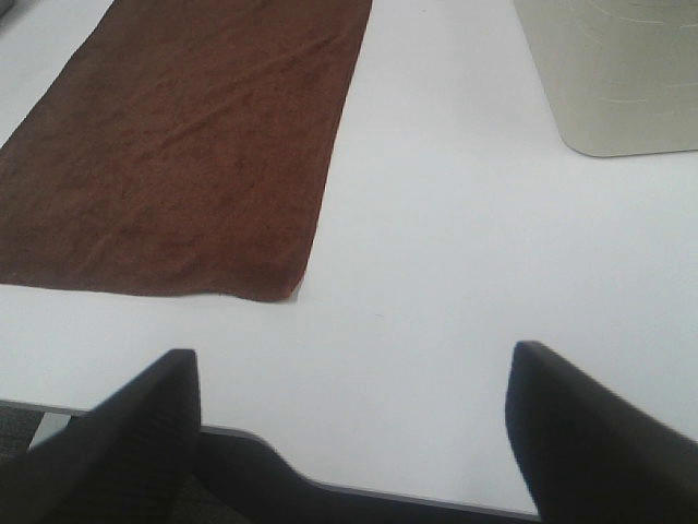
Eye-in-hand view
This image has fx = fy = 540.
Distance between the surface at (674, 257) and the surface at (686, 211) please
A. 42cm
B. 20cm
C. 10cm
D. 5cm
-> D
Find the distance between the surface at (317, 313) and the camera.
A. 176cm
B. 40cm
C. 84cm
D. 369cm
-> B
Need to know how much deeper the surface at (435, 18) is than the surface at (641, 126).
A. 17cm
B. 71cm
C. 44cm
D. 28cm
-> A
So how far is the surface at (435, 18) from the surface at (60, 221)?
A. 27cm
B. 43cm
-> B
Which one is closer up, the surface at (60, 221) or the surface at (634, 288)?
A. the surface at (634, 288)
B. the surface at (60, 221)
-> A
